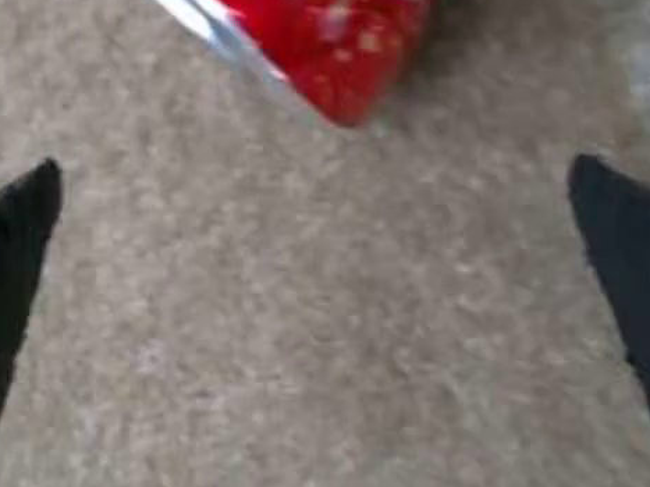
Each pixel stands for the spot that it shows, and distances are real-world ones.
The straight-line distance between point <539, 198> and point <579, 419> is 3.3 cm.
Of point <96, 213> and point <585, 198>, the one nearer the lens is point <585, 198>.
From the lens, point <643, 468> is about 13.5 cm away.
